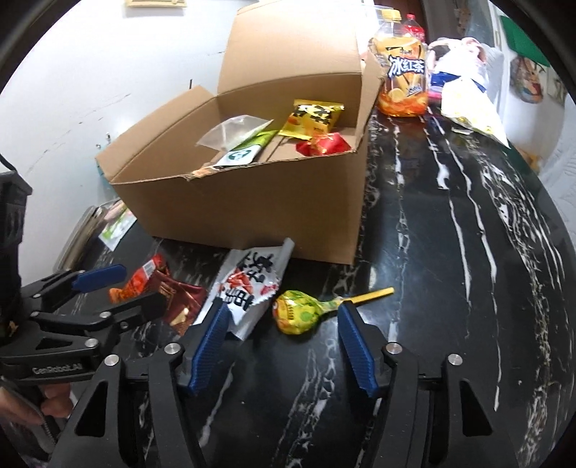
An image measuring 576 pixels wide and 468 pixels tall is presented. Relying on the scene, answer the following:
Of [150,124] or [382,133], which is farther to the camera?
[382,133]

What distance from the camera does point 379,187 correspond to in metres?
0.196

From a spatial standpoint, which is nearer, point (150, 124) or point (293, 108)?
point (150, 124)

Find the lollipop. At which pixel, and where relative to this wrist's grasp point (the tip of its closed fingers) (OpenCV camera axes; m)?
(299, 311), offset (0.008, 0.000, -0.010)

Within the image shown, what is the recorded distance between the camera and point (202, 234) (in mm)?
182

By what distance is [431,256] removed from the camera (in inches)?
5.49

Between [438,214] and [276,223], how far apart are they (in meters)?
0.145

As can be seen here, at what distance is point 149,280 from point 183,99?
261 mm

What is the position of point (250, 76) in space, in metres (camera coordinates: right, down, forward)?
(-0.051, -0.260, 0.267)

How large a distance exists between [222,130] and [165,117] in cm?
8.5

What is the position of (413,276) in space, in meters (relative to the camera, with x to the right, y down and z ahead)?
(0.091, 0.021, 0.135)

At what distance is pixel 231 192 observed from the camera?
0.121 m

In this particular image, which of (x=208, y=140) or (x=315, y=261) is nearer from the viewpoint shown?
(x=315, y=261)

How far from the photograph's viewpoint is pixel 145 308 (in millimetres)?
118

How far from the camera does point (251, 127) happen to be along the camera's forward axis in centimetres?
27.0

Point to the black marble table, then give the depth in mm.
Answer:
(450, 252), 136 mm

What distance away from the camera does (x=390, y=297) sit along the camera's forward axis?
131mm

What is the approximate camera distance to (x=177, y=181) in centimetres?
12.3

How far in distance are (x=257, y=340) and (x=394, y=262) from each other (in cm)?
11.0
